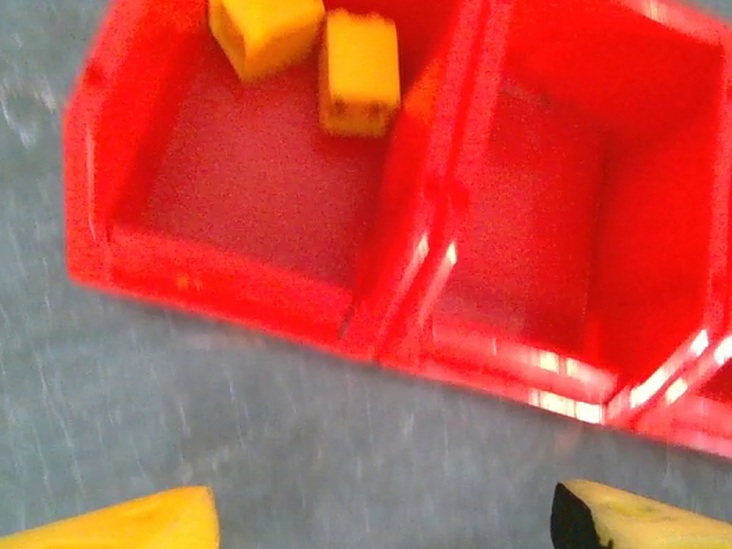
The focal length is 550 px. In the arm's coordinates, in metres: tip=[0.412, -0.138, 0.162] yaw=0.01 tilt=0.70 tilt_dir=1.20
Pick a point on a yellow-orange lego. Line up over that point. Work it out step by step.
Yellow-orange lego: pixel (359, 86)
Spot straight below the gripper: (280, 453)
Error right in the picture: about 0.028 m
Error up in the picture: about 0.159 m
Picture right, in the arm's axes = (cos(yaw), sin(yaw)) = (cos(0.01), sin(0.01)) = (1.000, 0.010)
Picture up, in the arm's axes = (-sin(yaw), cos(yaw)) = (-0.010, 1.000)
Move = error right * picture right + error up * picture up = 0.028 * (1.000, 0.010) + 0.159 * (-0.010, 1.000) = (0.026, 0.159) m
Goal = tip + move = (0.412, -0.138) + (0.026, 0.159) = (0.438, 0.021) m
Distance to move = sqrt(0.026^2 + 0.159^2) = 0.161 m
Lined up before moving (within 0.02 m)? 0.161 >= 0.02, so no
